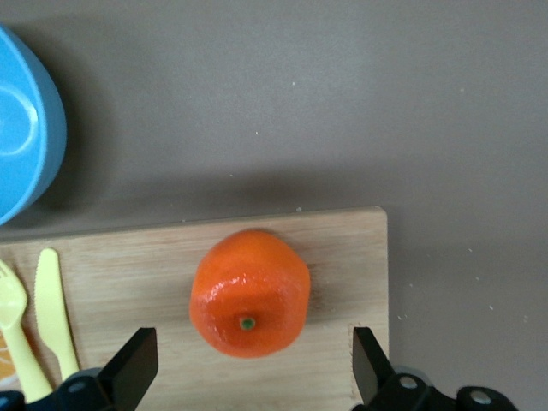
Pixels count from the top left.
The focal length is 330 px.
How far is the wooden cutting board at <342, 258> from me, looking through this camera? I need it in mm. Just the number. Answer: 234
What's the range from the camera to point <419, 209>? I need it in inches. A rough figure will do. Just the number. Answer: 10
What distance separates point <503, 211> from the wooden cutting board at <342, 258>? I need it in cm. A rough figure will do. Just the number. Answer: 13
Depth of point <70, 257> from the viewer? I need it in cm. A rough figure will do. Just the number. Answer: 23
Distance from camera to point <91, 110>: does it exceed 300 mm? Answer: no
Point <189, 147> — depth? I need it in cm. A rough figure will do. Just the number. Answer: 23
